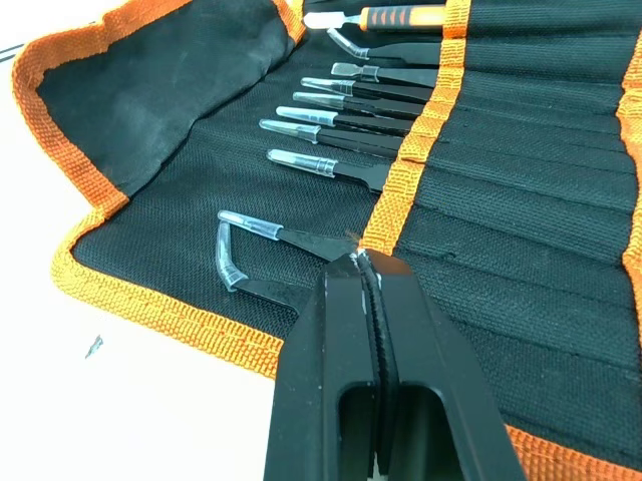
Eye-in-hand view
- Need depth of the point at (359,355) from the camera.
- Approximately 6.2 centimeters.
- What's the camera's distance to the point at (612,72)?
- Approximately 15.3 centimeters.
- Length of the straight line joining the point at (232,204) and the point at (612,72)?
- Approximately 15.3 centimeters.
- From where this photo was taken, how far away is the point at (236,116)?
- Approximately 17.1 centimeters.
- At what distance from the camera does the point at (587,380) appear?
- Approximately 8.8 centimeters.
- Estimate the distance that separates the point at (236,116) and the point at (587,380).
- Approximately 15.2 centimeters.
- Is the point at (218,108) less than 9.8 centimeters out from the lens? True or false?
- False.
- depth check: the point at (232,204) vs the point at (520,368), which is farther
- The point at (232,204).
